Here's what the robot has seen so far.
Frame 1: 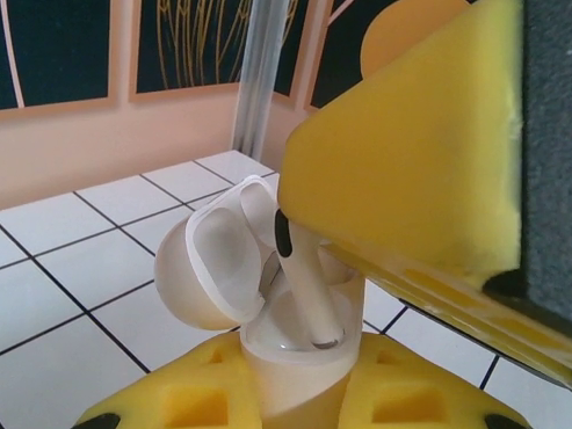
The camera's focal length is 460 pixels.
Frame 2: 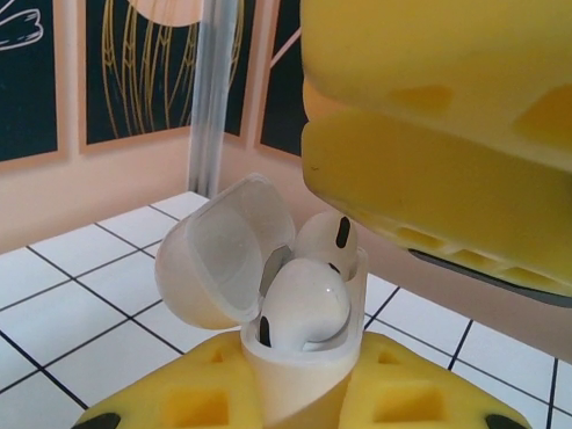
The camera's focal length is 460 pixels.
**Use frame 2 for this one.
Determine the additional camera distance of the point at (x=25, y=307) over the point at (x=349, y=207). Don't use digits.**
Thirty-nine centimetres.

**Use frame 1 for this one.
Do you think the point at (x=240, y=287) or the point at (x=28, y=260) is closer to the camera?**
The point at (x=240, y=287).

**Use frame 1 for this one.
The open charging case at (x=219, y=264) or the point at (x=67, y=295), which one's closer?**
The open charging case at (x=219, y=264).

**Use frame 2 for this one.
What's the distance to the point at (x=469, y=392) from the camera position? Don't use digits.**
Seven centimetres.

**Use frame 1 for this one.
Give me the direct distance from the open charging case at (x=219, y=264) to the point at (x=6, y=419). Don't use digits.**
Thirty-two centimetres.

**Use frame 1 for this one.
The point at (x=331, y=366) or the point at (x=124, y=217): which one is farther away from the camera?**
The point at (x=124, y=217).

